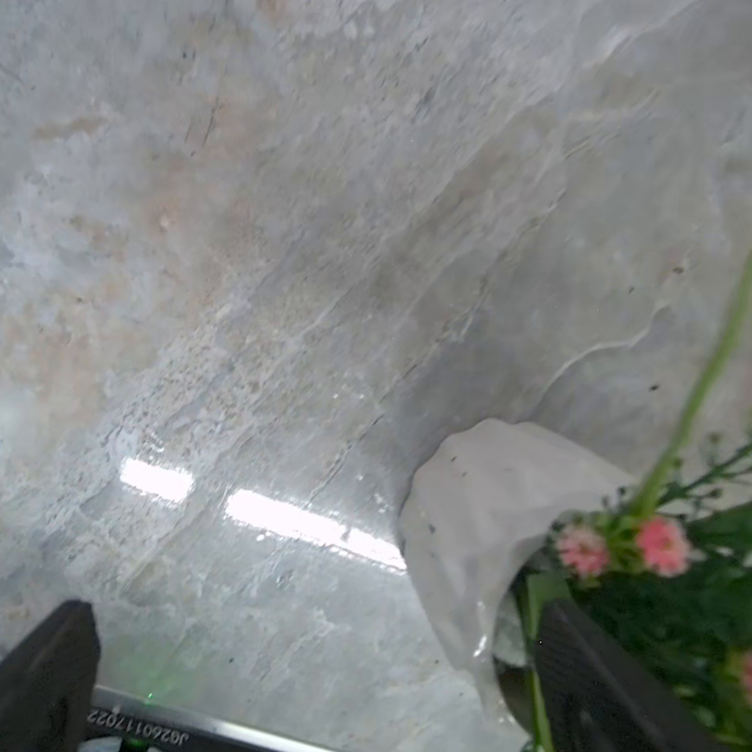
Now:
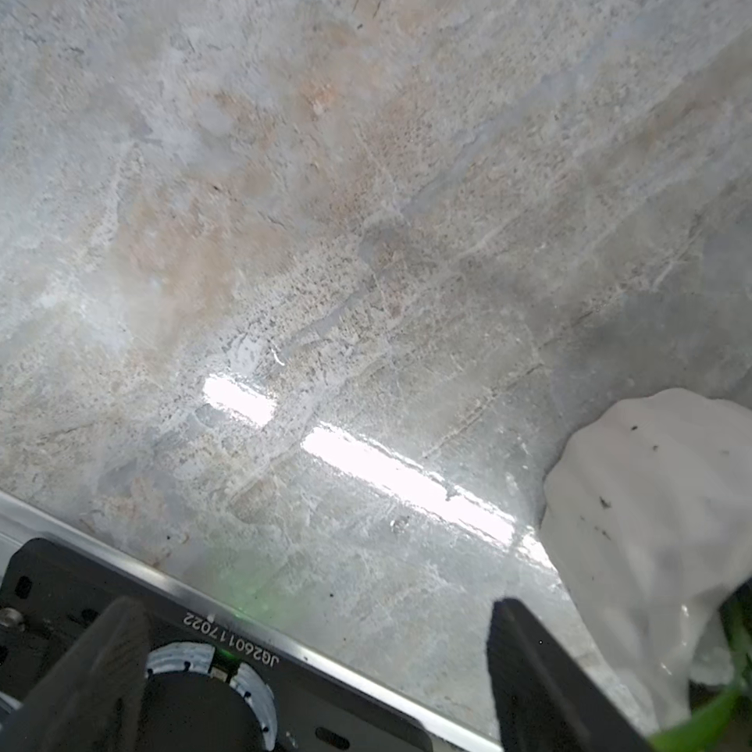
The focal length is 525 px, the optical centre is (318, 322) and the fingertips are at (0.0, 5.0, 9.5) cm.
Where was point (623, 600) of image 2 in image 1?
[447, 608]
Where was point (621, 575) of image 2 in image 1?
[444, 587]
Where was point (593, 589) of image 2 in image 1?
[432, 604]
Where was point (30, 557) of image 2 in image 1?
out of view
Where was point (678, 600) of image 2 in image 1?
[476, 598]
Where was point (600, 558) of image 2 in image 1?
[432, 576]
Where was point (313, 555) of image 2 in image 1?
[209, 625]
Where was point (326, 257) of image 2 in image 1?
[188, 348]
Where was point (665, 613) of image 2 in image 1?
[472, 611]
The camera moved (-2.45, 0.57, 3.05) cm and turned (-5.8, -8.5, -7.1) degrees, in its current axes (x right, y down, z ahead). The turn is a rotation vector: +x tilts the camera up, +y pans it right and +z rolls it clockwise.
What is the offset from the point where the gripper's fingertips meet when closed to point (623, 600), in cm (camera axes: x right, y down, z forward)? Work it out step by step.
In image 1: (447, 608)
Lens distortion: small
Corrected for the turn = (447, 608) rotated by (5.8, 8.5, 7.1) degrees = (491, 571)
Parallax in x = 491 - 623 = -132 px
Pixels from centre = 491 - 318 = 173 px
Depth = (focal length * move right - pixels from centre * move ahead) / parallax = (525 * (-2.45) - 173 * 3.05) / (-132) = (-1286.25 - 527.65) / (-132) = -1813.9 / (-132) = 13.7 cm
Right of the camera ≈ 8.0 cm
Down from the camera ≈ 6.8 cm
Offset = (right, down, depth) - fingertips = (8.0, 6.8, 13.7) - (0.0, 5.0, 9.5) = (8.0, 1.8, 4.2) cm
Would the fingertips close on that exact spot? no
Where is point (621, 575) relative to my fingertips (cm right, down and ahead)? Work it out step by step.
In image 1: (444, 587)
Lens distortion: small
Corrected for the turn = (444, 587) rotated by (5.8, 8.5, 7.1) degrees = (491, 551)
Parallax in x = 491 - 621 = -130 px
Pixels from centre = 491 - 318 = 173 px
Depth = (focal length * move right - pixels from centre * move ahead) / parallax = (525 * (-2.45) - 173 * 3.05) / (-130) = (-1286.25 - 527.65) / (-130) = -1813.9 / (-130) = 14.0 cm
Right of the camera ≈ 8.1 cm
Down from the camera ≈ 6.3 cm
Offset = (right, down, depth) - fingertips = (8.1, 6.3, 14.0) - (0.0, 5.0, 9.5) = (8.1, 1.3, 4.5) cm
Would the fingertips close on that exact spot? no
